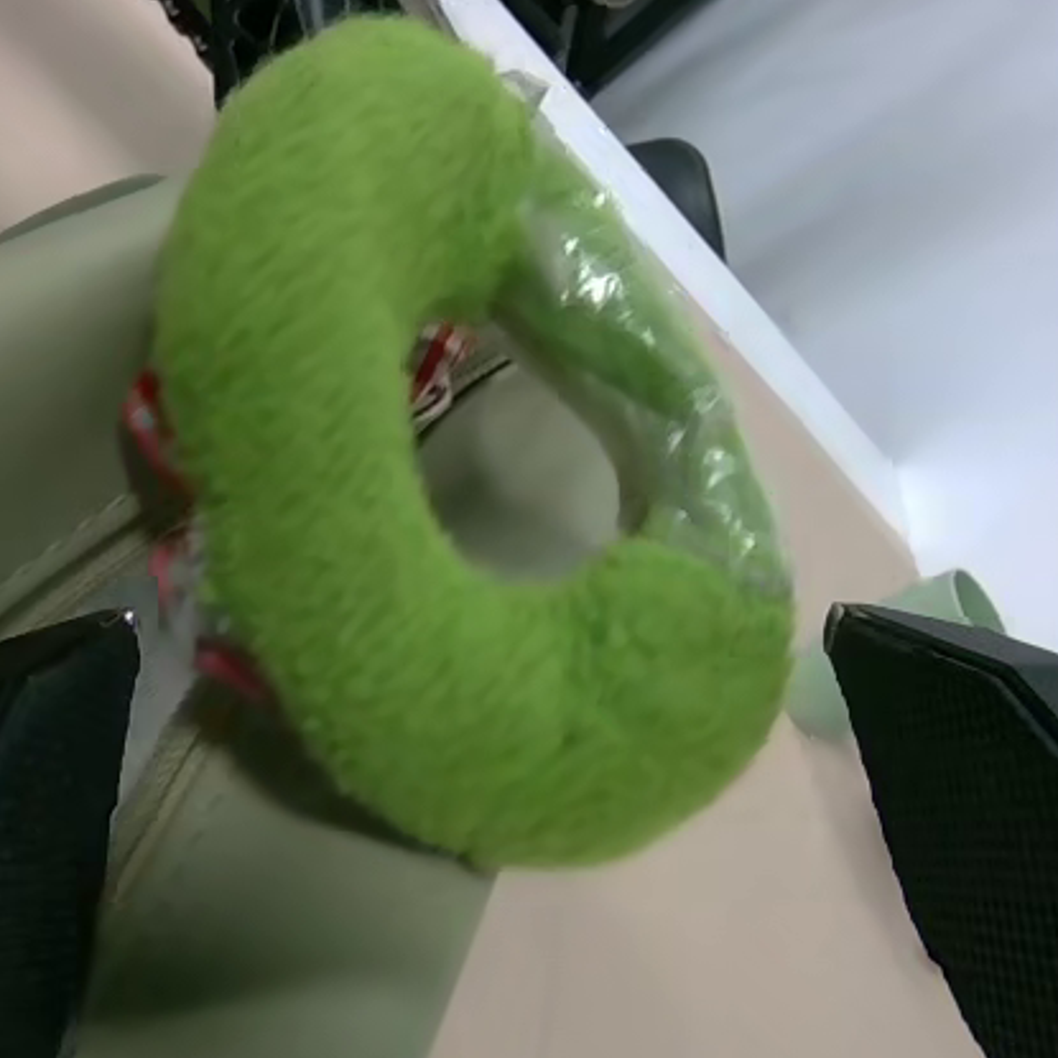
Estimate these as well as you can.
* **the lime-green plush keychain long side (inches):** 3.0
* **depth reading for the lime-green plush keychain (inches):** 3.4
